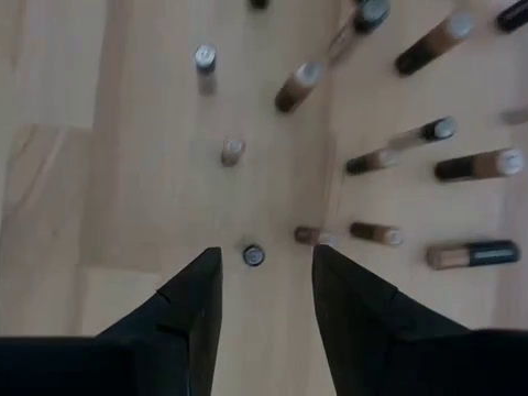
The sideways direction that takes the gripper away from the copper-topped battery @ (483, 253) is left.
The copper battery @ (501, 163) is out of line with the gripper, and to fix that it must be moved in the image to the left.
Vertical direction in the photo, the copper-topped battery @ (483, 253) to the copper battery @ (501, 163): up.
